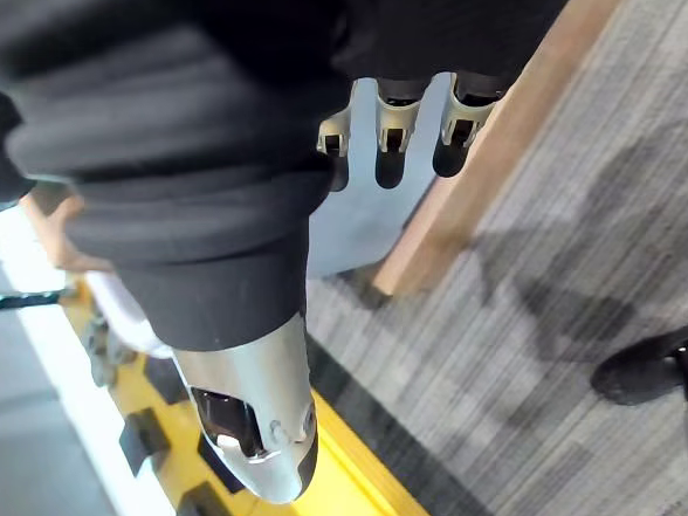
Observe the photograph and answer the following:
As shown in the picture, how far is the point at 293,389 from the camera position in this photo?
6.8 cm

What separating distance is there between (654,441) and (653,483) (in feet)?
0.20

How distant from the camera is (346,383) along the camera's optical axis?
2.474 ft

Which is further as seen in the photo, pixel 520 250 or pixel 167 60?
pixel 520 250

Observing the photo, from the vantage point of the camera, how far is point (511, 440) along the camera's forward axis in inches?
22.69

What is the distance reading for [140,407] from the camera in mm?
803

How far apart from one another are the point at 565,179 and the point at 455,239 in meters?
0.18

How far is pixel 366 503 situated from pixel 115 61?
0.56 meters

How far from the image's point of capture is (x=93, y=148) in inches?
1.76

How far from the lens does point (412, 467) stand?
67.2 centimetres

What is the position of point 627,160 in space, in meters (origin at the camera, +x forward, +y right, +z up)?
(0.494, 0.389, 0.133)

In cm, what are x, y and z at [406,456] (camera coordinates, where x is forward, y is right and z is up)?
(67.8, 12.0, -38.2)

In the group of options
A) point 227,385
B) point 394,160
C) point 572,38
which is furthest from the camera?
point 572,38

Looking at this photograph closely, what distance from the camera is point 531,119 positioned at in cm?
54.8

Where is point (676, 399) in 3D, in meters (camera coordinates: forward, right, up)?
(0.467, 0.440, -0.187)

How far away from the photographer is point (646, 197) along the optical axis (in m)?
0.48

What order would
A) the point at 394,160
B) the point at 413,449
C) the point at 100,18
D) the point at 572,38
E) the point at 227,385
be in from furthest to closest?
1. the point at 413,449
2. the point at 572,38
3. the point at 394,160
4. the point at 227,385
5. the point at 100,18

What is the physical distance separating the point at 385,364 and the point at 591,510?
0.37 m

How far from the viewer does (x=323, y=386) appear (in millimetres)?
789

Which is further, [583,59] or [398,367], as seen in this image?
[398,367]

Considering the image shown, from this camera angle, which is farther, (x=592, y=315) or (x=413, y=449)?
(x=413, y=449)

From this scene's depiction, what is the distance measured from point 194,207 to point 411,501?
1.908 feet

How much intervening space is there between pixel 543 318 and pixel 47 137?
2.044 ft
